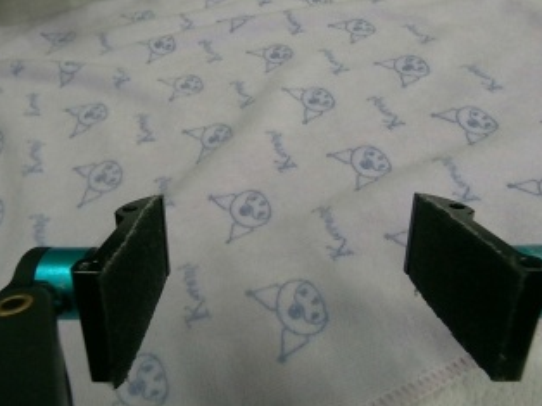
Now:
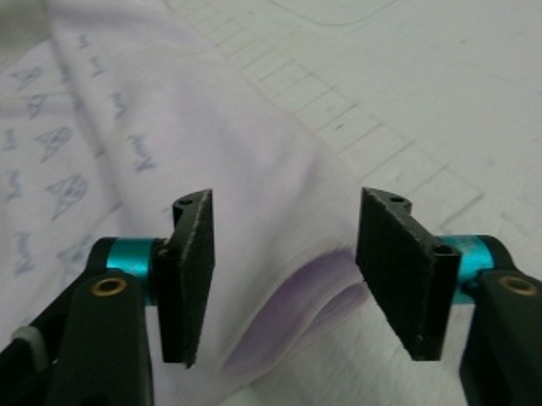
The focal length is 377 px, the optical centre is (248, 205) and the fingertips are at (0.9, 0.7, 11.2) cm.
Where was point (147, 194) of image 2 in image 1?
[198, 189]
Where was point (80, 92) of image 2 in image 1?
[122, 68]
